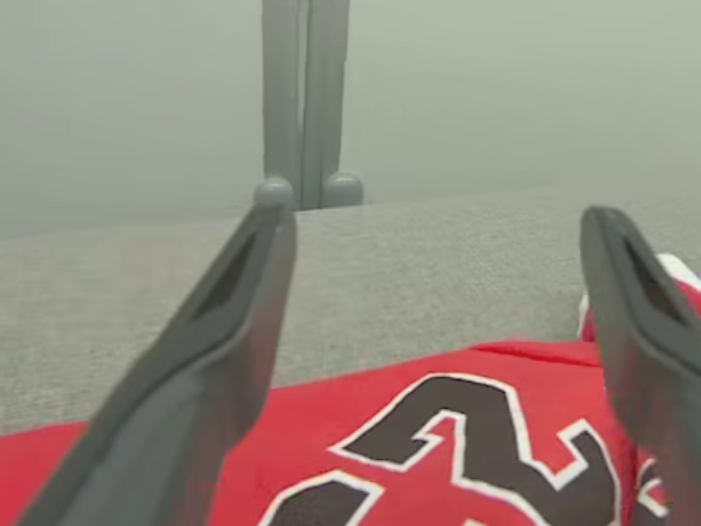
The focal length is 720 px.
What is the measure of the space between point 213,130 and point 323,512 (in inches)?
20.94

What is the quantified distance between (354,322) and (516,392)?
0.13 meters

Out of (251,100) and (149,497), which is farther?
(251,100)

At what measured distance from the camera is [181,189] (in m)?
0.68

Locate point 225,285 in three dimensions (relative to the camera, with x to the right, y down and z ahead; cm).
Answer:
(-1.6, 0.3, 9.3)

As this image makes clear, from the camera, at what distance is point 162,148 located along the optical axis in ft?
2.13

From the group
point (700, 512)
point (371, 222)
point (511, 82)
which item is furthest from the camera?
point (511, 82)

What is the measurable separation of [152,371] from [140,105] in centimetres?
58.7

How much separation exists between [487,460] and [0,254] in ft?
0.92

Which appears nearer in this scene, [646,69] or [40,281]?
[40,281]

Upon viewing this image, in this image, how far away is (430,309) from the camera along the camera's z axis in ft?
1.06

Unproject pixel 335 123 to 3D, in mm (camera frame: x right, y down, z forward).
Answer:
(-15, -135, 682)

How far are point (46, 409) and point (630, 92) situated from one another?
2.219 ft

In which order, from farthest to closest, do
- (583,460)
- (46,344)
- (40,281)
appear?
1. (40,281)
2. (46,344)
3. (583,460)

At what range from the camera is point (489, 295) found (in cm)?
33.4

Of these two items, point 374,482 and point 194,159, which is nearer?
point 374,482

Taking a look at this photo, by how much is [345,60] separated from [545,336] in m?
0.42

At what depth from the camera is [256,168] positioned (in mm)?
686

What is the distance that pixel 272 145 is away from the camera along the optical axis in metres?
0.68

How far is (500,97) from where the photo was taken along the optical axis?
2.327ft

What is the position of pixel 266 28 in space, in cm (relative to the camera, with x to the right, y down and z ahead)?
(-7.4, -20.6, 61.5)

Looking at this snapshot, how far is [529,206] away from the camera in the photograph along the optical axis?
1.385ft

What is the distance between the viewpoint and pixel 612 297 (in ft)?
0.29
